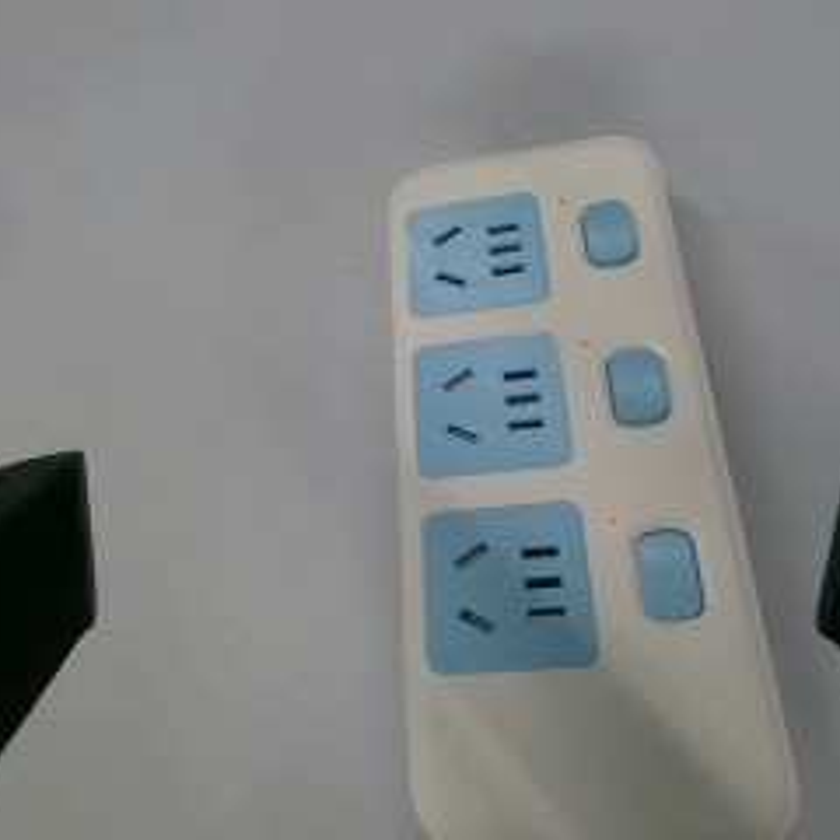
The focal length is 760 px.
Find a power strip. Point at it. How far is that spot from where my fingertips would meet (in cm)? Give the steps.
Where the fingertips would meet: pixel (437, 464), depth: about 11.2 cm
Power strip: pixel (596, 726), depth: about 14.3 cm
Forward = object depth - fingertip depth = 14.3 - 11.2 = 3.1 cm
Right of the fingertips: about 3.3 cm
Down from the fingertips: about 5.2 cm
Distance = sqrt(forward^2 + right^2 + down^2) = sqrt(3.1^2 + 3.3^2 + 5.2^2) = 6.9 cm
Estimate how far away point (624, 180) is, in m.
0.191
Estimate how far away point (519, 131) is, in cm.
24.2
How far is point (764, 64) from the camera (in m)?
0.230
